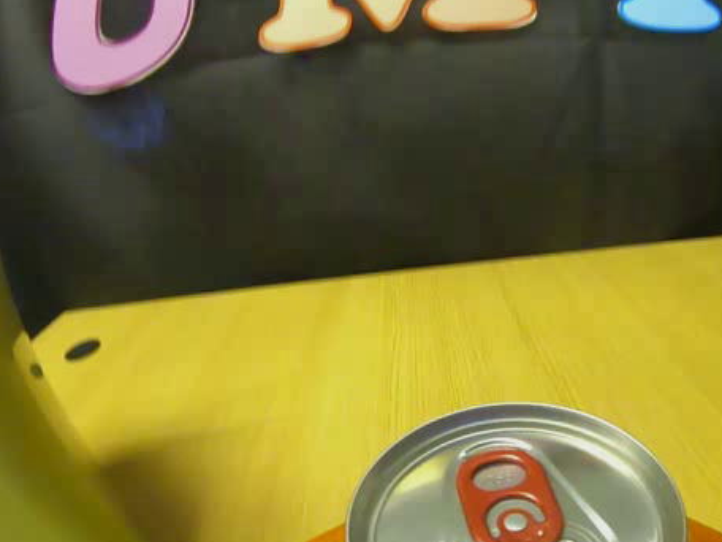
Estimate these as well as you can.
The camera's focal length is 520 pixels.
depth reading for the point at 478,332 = 47.0 cm.
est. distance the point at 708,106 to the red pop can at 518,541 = 66.0 cm.
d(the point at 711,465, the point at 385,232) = 50.9 cm.
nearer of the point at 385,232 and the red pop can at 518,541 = The red pop can at 518,541.
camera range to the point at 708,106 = 50.1 cm.
